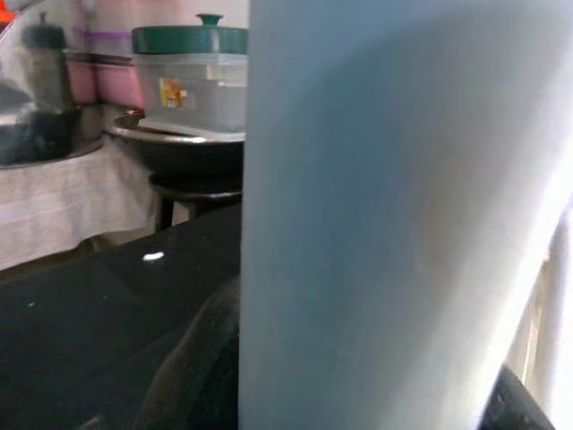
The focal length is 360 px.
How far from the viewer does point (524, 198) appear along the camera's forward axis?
0.178 ft

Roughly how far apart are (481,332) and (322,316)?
0.026 m

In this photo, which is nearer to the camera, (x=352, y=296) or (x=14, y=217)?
(x=352, y=296)

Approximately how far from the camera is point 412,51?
48 millimetres

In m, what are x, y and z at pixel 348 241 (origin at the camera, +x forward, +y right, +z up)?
(0.056, 0.010, -0.005)

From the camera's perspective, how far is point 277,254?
6.1 cm

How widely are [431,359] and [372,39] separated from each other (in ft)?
0.166

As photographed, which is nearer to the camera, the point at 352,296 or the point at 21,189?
the point at 352,296

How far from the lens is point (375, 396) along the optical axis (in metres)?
0.062

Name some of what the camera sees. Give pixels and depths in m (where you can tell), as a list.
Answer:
- blue leg (395,216): 0.054 m
- green lid (190,40)
- dark bowl (179,149)

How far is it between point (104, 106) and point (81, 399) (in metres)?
0.749

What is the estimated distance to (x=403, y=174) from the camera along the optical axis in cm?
5.2

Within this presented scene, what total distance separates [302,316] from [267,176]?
24mm

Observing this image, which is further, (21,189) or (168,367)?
(21,189)

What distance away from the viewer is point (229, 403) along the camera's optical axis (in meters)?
0.063

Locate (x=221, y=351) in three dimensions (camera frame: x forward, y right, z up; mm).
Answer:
(64, -11, -25)

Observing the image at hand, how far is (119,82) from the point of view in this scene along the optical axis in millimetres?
784

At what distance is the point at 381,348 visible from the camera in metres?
0.060
